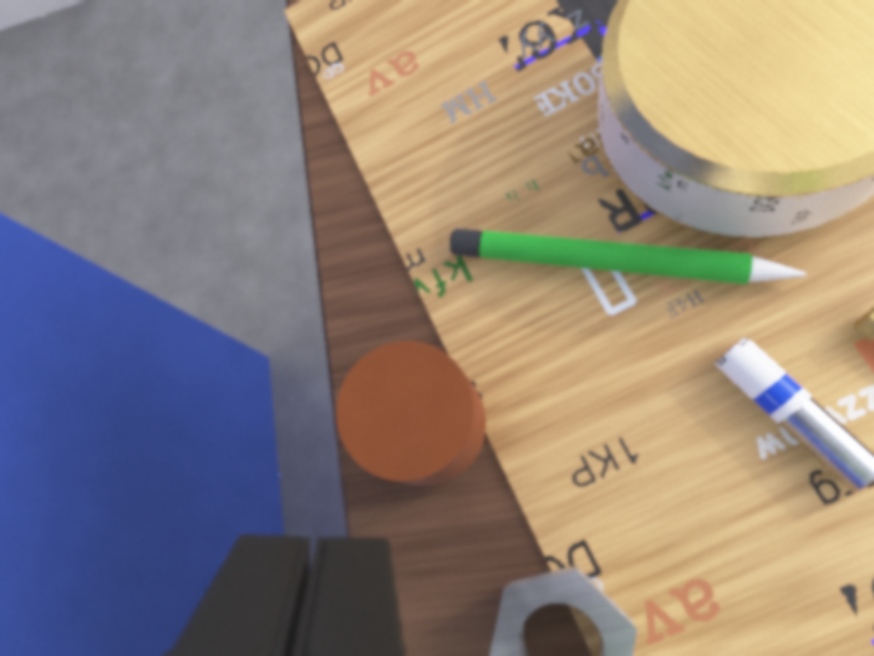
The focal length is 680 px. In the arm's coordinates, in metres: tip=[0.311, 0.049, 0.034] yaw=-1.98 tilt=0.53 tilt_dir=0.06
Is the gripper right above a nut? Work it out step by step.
Nut: pixel (569, 593)
Going straight down, the gripper lands at: (435, 552)
Error right in the image ≈ 0.037 m
Error up in the image ≈ -0.007 m
Image right, in the arm's axes = (cos(yaw), sin(yaw)) = (cos(-1.98), sin(-1.98)) = (-0.398, -0.917)
Image up, in the arm's axes = (-sin(yaw), cos(yaw)) = (0.917, -0.398)
Move = error right · image right + error up · image up = 0.037 · (-0.398, -0.917) + (-0.007) · (0.917, -0.398) = (-0.021, -0.031) m
Target = tip + move = (0.311, 0.049) + (-0.021, -0.031) = (0.290, 0.018) m
Distance to move = √((-0.021)² + (-0.031)²) = 0.037 m
Lined up (within 0.02 m)? 0.037 ≥ 0.02, so no
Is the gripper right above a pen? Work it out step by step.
Pen: pixel (618, 257)
Going straight down, the gripper lands at: (435, 552)
Error right in the image ≈ 0.055 m
Error up in the image ≈ 0.083 m
Image right, in the arm's axes = (cos(yaw), sin(yaw)) = (cos(-1.98), sin(-1.98)) = (-0.398, -0.917)
Image up, in the arm's axes = (-sin(yaw), cos(yaw)) = (0.917, -0.398)
Move = error right · image right + error up · image up = 0.055 · (-0.398, -0.917) + 0.083 · (0.917, -0.398) = (0.054, -0.083) m
Target = tip + move = (0.311, 0.049) + (0.054, -0.083) = (0.365, -0.034) m
Distance to move = √(0.054² + (-0.083)²) = 0.099 m
Lined up (within 0.02 m)? 0.099 ≥ 0.02, so no
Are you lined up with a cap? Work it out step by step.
Cap: pixel (410, 414)
Going straight down, the gripper lands at: (435, 552)
Error right in the image ≈ -0.001 m
Error up in the image ≈ 0.035 m
Image right, in the arm's axes = (cos(yaw), sin(yaw)) = (cos(-1.98), sin(-1.98)) = (-0.398, -0.917)
Image up, in the arm's axes = (-sin(yaw), cos(yaw)) = (0.917, -0.398)
Move = error right · image right + error up · image up = -0.001 · (-0.398, -0.917) + 0.035 · (0.917, -0.398) = (0.032, -0.013) m
Target = tip + move = (0.311, 0.049) + (0.032, -0.013) = (0.343, 0.036) m
Distance to move = √(0.032² + (-0.013)²) = 0.035 m
Lined up (within 0.02 m)? 0.035 ≥ 0.02, so no
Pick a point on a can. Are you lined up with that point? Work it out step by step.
Can: pixel (772, 104)
Going straight down, the gripper lands at: (435, 552)
Error right in the image ≈ 0.091 m
Error up in the image ≈ 0.110 m
Image right, in the arm's axes = (cos(yaw), sin(yaw)) = (cos(-1.98), sin(-1.98)) = (-0.398, -0.917)
Image up, in the arm's axes = (-sin(yaw), cos(yaw)) = (0.917, -0.398)
Move = error right · image right + error up · image up = 0.091 · (-0.398, -0.917) + 0.110 · (0.917, -0.398) = (0.065, -0.127) m
Target = tip + move = (0.311, 0.049) + (0.065, -0.127) = (0.376, -0.078) m
Distance to move = √(0.065² + (-0.127)²) = 0.143 m
Lined up (within 0.02 m)? 0.143 ≥ 0.02, so no
